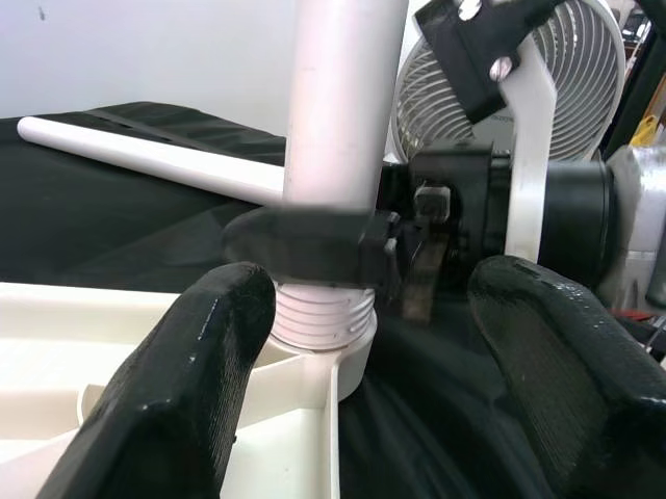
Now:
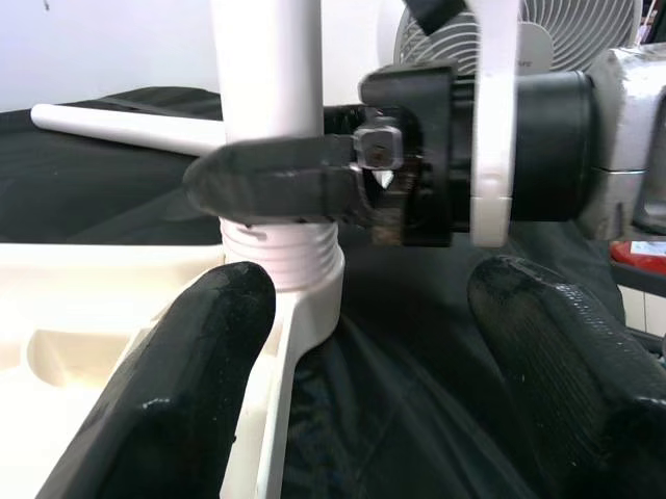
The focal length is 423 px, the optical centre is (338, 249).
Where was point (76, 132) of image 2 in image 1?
[67, 150]
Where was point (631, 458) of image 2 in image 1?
on the gripper
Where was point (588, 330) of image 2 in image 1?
on the gripper
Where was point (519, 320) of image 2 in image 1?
on the gripper
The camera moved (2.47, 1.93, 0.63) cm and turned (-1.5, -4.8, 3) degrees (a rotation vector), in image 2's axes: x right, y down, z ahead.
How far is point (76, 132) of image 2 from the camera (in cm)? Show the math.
Same point in image 1: (67, 150)
Lens distortion: small
With the camera's turn undone = (67, 150) rotated by (1.5, 4.8, -3) degrees = (108, 156)
Shift in x = 108 − 76 = 32 px
Pixels from centre = 108 − 338 = -230 px
Depth = (focal length × move right − pixels from centre × move ahead) ÷ shift = (423 × 2.47 − (-230) × 0.63) ÷ 32 = (1044.81 − (-144.9)) ÷ 32 = 1189.71 ÷ 32 = 37.2 cm
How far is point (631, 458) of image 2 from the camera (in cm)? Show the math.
Same point in image 1: it moves with the camera, so can't triangulate
Estimated depth ≈ 5.6 cm
